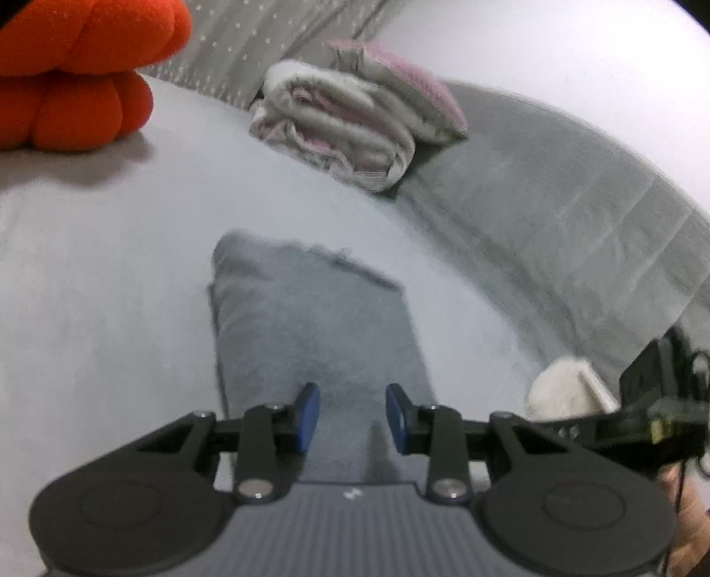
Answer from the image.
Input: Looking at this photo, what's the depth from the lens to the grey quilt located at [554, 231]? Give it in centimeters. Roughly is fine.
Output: 70
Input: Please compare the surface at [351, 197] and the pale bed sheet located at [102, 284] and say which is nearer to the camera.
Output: pale bed sheet located at [102, 284]
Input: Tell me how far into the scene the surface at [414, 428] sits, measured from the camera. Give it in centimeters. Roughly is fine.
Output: 10
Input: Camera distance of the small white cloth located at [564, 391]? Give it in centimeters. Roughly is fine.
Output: 44
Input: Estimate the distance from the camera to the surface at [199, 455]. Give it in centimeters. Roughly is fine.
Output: 7
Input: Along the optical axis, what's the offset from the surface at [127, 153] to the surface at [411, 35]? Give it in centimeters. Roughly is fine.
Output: 118
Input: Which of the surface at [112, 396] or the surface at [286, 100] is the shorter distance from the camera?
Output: surface at [112, 396]
